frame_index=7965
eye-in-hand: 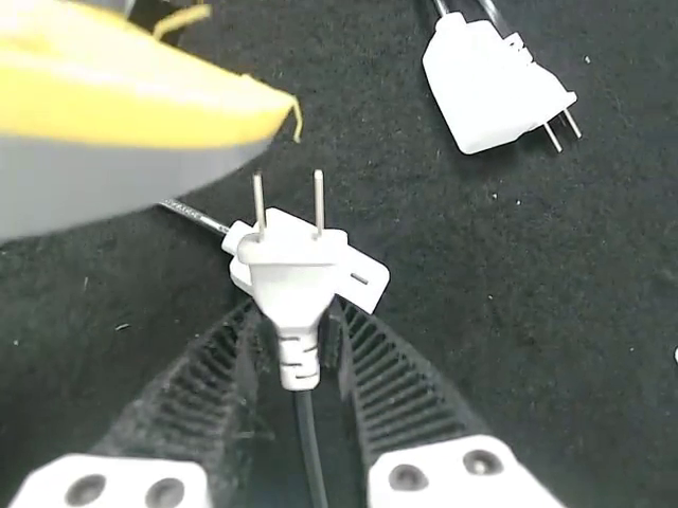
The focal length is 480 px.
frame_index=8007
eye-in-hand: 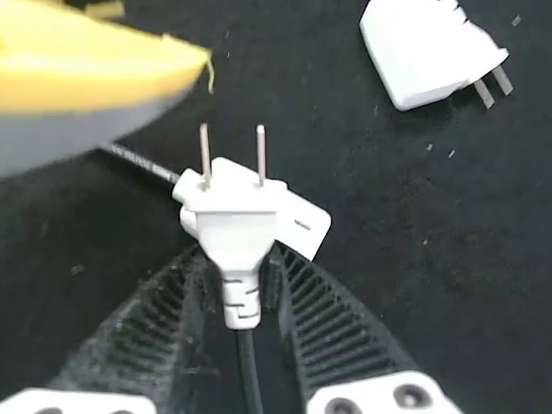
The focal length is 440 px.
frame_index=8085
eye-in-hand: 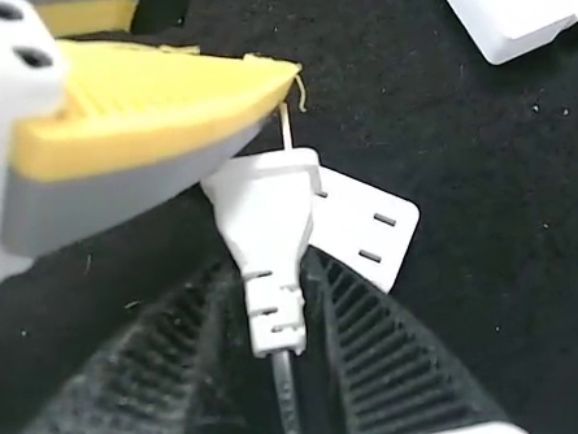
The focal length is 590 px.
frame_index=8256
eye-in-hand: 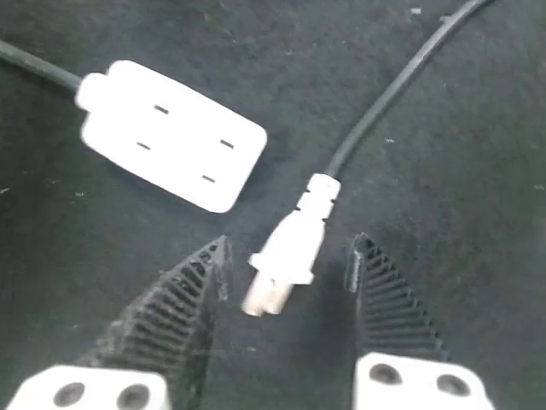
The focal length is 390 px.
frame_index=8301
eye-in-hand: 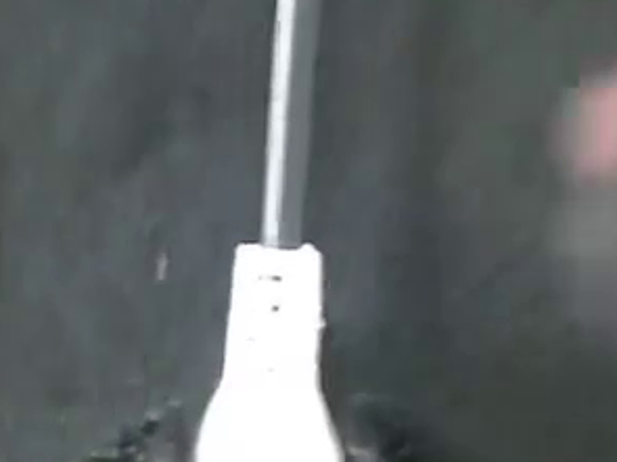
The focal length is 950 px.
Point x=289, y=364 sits 4.8 in from the camera.
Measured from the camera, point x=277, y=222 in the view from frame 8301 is 5.2 in away.
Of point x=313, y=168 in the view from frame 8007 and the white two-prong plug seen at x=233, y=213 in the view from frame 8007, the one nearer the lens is the white two-prong plug seen at x=233, y=213 in the view from frame 8007.
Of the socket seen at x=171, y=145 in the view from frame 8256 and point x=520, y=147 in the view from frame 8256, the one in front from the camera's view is the socket seen at x=171, y=145 in the view from frame 8256.
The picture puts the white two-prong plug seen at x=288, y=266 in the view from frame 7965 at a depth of 4.4 in.
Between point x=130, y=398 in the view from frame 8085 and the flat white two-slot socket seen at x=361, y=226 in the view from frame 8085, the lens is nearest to point x=130, y=398 in the view from frame 8085.
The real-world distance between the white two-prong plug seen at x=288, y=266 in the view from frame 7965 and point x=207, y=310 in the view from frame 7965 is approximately 2.6 in.
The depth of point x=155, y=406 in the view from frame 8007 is 3.0 in.
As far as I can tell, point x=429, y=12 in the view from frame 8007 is 7.1 in from the camera.
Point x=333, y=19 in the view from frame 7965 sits 7.9 in from the camera.
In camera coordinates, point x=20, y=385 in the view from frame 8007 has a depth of 5.9 in.
